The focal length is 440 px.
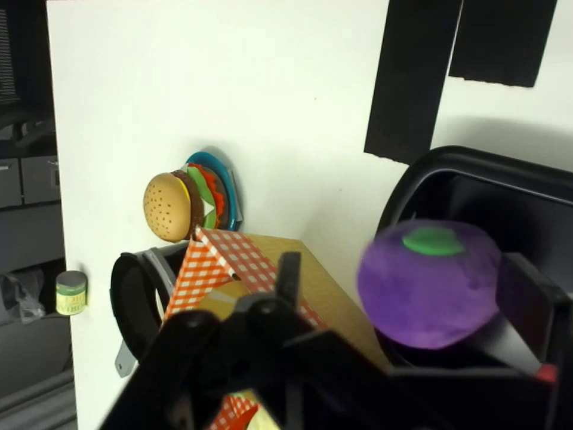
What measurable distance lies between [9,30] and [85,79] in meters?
0.980

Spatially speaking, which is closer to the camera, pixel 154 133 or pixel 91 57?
pixel 154 133

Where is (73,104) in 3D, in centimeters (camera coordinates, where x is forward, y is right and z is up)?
(66.1, -30.9, 16.0)

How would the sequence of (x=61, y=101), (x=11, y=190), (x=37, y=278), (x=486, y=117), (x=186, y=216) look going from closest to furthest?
(x=486, y=117), (x=186, y=216), (x=61, y=101), (x=11, y=190), (x=37, y=278)

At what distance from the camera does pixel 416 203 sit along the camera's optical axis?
26.0 centimetres

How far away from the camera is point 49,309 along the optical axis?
2.272 meters

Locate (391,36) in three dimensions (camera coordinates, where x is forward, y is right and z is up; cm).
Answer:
(27.9, 6.8, 11.5)

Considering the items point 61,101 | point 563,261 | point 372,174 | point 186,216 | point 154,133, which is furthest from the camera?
point 61,101

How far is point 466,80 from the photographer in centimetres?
24.9

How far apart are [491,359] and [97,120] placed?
1.836 ft

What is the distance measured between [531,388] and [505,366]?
0.196 m

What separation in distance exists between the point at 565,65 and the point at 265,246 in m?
0.218

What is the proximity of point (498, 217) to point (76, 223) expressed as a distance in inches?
26.54

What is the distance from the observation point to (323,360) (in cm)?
9.1

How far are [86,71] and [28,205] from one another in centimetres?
191.9

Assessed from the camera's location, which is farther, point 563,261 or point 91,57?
point 91,57

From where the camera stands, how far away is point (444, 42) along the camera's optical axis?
0.255 metres

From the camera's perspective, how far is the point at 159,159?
51.2 centimetres

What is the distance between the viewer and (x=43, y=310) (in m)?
2.254

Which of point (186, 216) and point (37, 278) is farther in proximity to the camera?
point (37, 278)

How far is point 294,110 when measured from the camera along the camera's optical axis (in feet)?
1.149

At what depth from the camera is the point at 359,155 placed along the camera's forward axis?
31.2cm

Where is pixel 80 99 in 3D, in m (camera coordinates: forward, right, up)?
(0.640, -0.289, 0.163)
